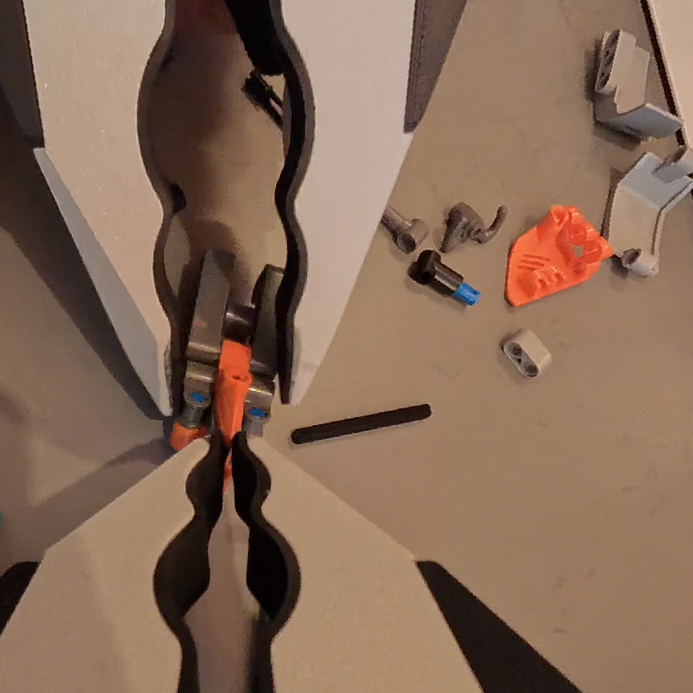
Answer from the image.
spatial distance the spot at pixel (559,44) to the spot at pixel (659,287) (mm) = 105
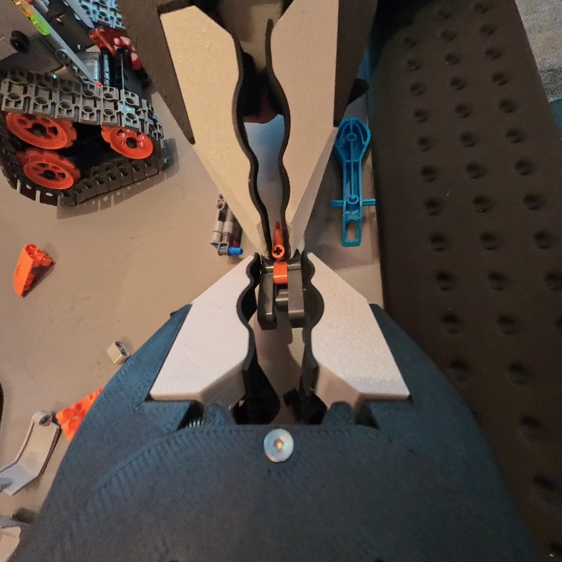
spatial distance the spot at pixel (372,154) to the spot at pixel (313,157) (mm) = 88
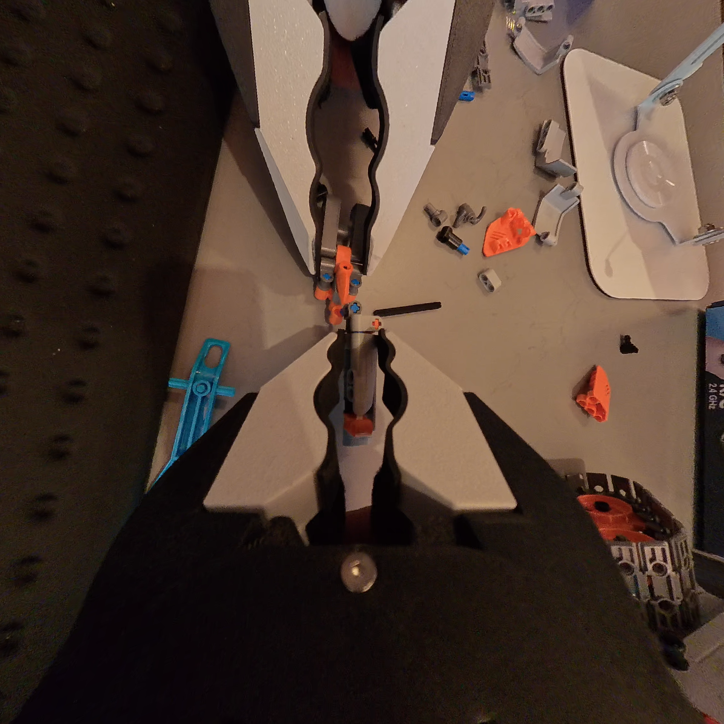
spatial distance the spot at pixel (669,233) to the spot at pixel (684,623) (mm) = 319
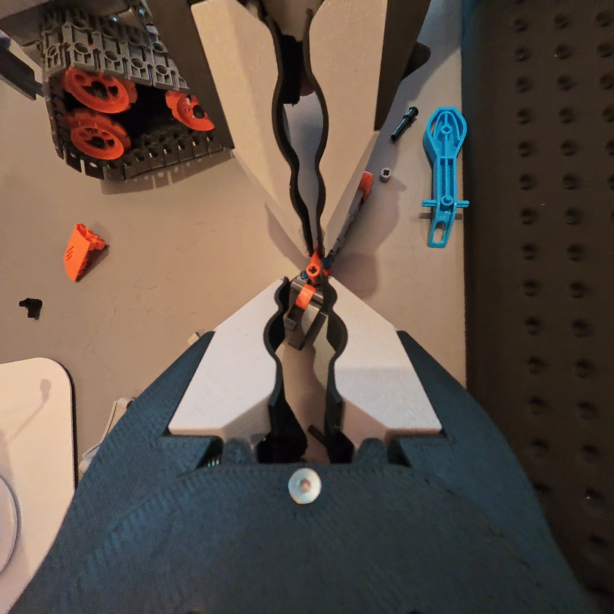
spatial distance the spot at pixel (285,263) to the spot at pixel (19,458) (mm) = 244
